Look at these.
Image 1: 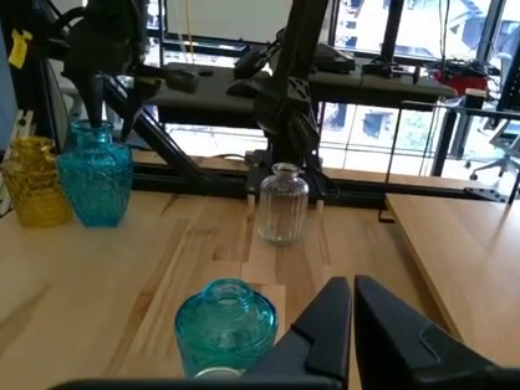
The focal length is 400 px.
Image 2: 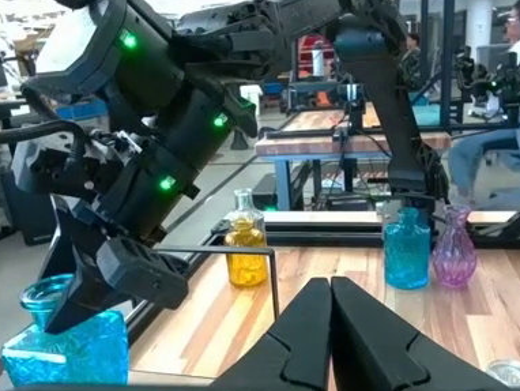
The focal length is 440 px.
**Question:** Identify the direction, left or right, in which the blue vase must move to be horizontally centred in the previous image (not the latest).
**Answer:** Right

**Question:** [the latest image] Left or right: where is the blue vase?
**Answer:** Right

